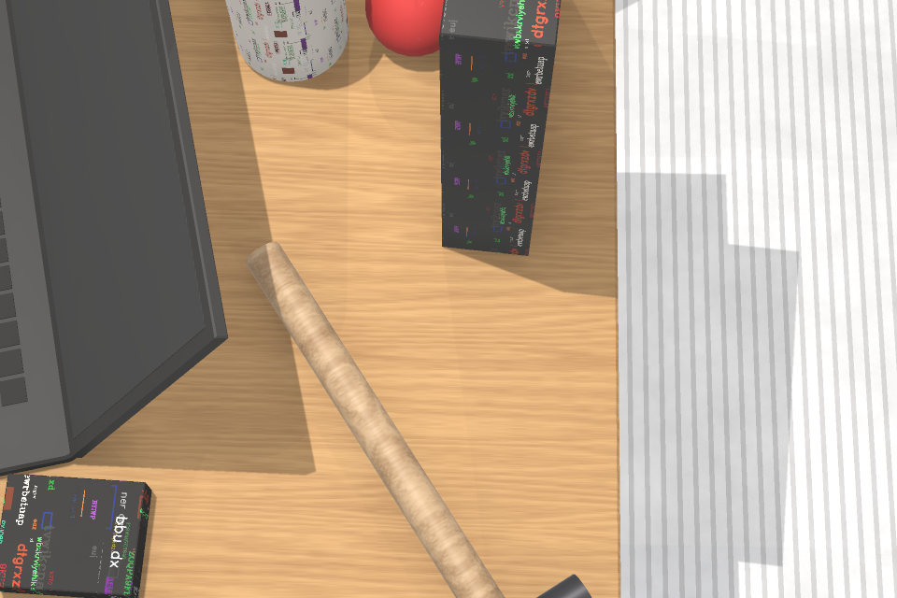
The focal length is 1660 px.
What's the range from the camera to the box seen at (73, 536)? 39.4 inches
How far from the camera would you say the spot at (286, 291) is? 41.3 inches
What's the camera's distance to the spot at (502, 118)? 34.8 inches
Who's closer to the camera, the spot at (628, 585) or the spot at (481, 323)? the spot at (481, 323)
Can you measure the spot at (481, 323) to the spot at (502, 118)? 8.5 inches
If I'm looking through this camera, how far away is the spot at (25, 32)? 43.1 inches
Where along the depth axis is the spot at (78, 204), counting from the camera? 40.2 inches
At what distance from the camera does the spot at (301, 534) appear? 40.4 inches
